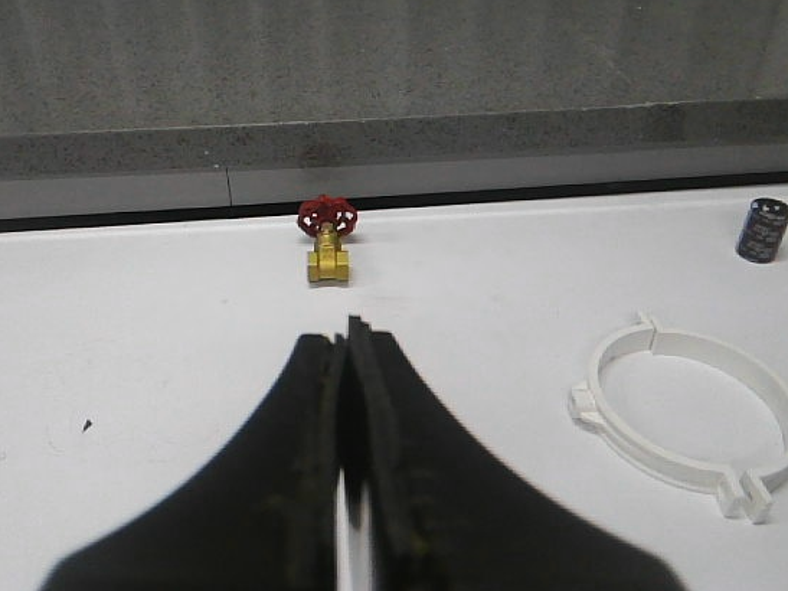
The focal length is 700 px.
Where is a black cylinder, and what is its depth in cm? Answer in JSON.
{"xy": [768, 214], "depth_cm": 54.4}
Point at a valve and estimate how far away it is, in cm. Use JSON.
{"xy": [327, 219], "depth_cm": 59.7}
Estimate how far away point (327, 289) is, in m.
0.564
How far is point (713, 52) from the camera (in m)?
0.684
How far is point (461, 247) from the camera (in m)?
0.604
